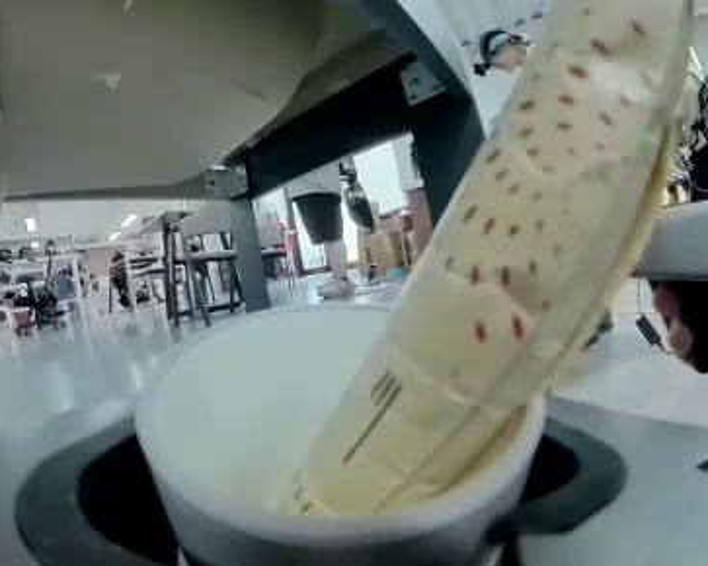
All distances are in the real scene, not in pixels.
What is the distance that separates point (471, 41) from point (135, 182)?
421.3 cm

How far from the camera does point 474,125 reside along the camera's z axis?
225mm

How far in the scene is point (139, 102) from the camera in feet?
0.419

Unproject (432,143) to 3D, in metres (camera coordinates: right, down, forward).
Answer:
(0.074, -0.128, 0.250)

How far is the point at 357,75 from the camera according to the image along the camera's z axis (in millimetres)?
272

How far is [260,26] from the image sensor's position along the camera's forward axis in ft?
0.394

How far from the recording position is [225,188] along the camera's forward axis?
0.427 meters

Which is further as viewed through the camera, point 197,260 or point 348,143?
point 197,260

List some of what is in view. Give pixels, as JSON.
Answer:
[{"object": "cup", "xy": [299, 406]}, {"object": "sink basin", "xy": [26, 6]}]

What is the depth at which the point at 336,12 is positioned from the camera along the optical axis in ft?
0.592

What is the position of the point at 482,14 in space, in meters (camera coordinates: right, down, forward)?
(1.464, -2.878, 2.321)

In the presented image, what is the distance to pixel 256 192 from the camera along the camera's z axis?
41.4cm

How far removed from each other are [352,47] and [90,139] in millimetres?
239

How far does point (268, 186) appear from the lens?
39.8 cm

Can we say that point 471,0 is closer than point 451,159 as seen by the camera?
No

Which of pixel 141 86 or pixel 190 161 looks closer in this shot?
pixel 141 86

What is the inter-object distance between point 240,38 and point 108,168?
0.508ft

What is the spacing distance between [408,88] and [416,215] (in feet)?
2.488
